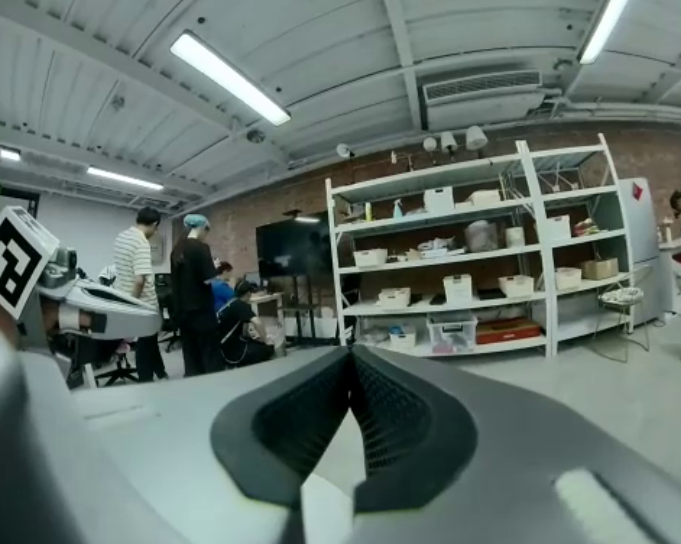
Seen from the camera, of the spot at pixel [276, 74] and the spot at pixel [511, 181] the further one is the spot at pixel [511, 181].
Seen from the camera, of the spot at pixel [420, 154] and the spot at pixel [418, 94] the further one is the spot at pixel [420, 154].
Seen from the camera, of the spot at pixel [236, 209] and the spot at pixel [430, 183] the further one is the spot at pixel [236, 209].
The depth of the spot at pixel [457, 159] is 6.9 feet.
From the spot at pixel [276, 74] to the spot at pixel [236, 209] it is 8.0 feet.
Going straight from the spot at pixel [418, 94] to the spot at pixel [430, 183] covers 3.3 feet.
